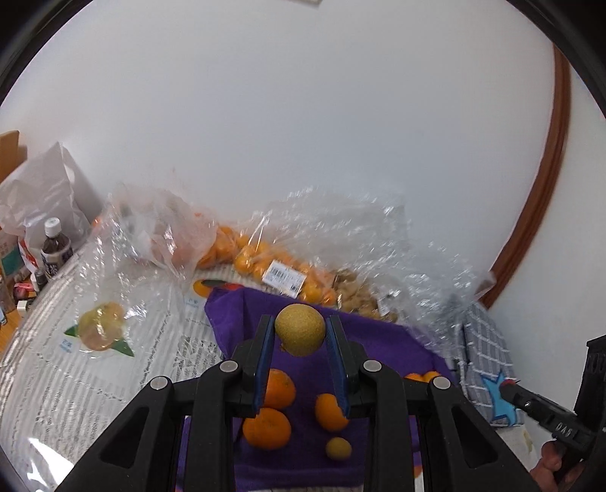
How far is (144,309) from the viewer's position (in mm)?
225

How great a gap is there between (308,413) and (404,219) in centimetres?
39.2

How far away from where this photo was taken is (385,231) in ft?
1.311

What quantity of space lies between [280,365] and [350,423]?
0.103m

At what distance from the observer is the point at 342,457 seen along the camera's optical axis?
15.2cm

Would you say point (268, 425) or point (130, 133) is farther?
point (130, 133)

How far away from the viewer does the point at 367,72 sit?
11.53 inches

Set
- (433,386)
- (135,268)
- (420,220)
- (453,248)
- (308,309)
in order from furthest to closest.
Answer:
(453,248) → (420,220) → (135,268) → (308,309) → (433,386)

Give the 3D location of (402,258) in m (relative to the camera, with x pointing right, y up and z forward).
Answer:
(0.178, 0.008, 0.377)

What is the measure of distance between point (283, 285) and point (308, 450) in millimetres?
230

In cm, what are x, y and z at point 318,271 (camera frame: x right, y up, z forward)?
(3.1, -1.5, 37.4)

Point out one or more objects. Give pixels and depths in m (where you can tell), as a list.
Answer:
- small yellow-green fruit (338,449): 0.158 m
- dark bottle (56,248)
- purple towel (379,341): 0.327 m
- round yellow-brown pear (300,329): 0.110 m
- printed tablecloth (95,360)

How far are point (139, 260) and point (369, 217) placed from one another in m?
0.363

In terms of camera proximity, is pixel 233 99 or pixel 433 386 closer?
pixel 433 386

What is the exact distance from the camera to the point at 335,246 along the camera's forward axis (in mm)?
394

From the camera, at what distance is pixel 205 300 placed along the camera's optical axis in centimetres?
28.0

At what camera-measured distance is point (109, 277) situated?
19.2cm

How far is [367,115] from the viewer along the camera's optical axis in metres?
0.338
